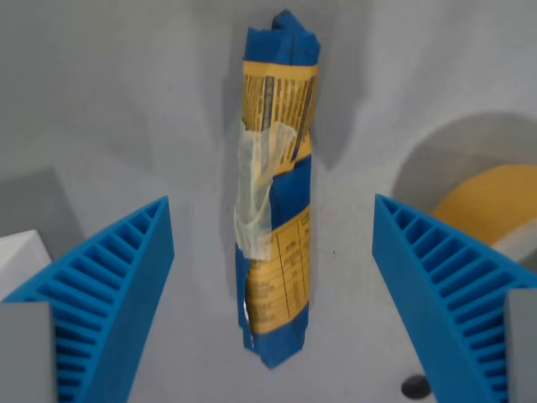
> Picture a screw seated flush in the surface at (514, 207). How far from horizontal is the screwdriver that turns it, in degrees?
1
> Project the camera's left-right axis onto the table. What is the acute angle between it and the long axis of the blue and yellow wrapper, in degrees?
89
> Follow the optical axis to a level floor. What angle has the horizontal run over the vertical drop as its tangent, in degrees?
22
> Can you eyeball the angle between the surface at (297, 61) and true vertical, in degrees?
81
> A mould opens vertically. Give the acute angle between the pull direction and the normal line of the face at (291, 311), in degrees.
44
